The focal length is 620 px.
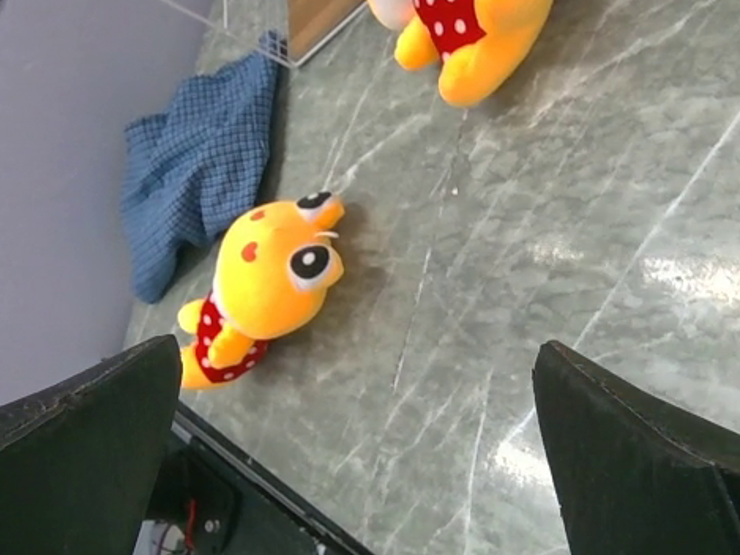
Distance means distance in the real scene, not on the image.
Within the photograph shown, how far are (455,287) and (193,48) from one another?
619 millimetres

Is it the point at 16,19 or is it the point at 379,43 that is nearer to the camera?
the point at 379,43

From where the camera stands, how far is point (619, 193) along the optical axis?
0.339 m

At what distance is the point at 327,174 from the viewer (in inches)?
21.55

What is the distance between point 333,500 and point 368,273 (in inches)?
6.80

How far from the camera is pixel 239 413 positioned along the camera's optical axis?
1.906ft

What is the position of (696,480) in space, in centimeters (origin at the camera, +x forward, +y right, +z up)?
(7.3, 3.9, -2.4)

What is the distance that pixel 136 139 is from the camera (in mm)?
683

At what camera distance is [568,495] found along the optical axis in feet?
0.397

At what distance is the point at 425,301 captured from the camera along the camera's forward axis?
432 millimetres

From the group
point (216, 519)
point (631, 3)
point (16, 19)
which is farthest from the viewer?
point (16, 19)

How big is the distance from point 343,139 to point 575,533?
460mm

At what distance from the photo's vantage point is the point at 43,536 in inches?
3.60

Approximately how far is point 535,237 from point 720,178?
0.347 ft

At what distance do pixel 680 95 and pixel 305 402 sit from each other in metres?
0.349

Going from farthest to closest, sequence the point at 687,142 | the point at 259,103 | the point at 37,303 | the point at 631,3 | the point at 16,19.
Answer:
the point at 37,303
the point at 16,19
the point at 259,103
the point at 631,3
the point at 687,142

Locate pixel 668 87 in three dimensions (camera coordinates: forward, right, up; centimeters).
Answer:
(33.0, 16.0, 10.2)

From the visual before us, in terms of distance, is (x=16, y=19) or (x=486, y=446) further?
(x=16, y=19)

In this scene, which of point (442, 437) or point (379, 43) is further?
point (379, 43)

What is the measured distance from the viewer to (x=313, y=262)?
44.6 cm

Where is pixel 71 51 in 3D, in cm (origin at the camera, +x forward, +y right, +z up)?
(75.5, -36.5, 27.7)

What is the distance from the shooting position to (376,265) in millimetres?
477

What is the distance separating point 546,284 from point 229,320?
0.239 meters
